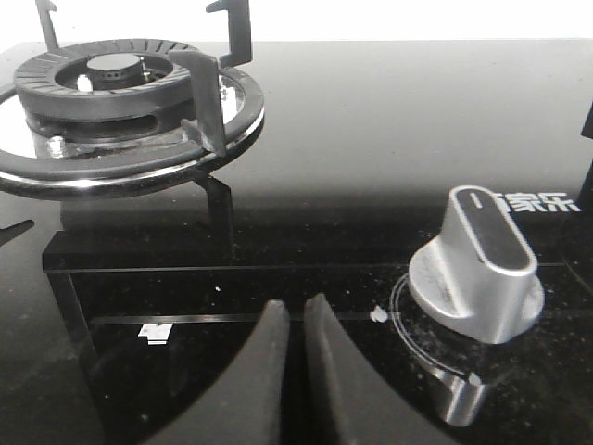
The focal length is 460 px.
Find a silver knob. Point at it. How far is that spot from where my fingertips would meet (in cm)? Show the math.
Where the fingertips would meet: at (295, 334), depth ~ 11.6 cm
Silver knob: at (474, 282), depth ~ 13.4 cm
Forward = object depth - fingertip depth = 13.4 - 11.6 = 1.8 cm
Right of the fingertips ~ 5.2 cm
Down from the fingertips ~ -1.0 cm
Straight-line distance = sqrt(forward**2 + right**2 + down**2) = sqrt(1.8**2 + 5.2**2 + (-1.0)**2) = 5.6 cm
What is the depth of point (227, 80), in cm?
33.6
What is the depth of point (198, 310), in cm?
16.8
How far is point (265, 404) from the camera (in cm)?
6.9
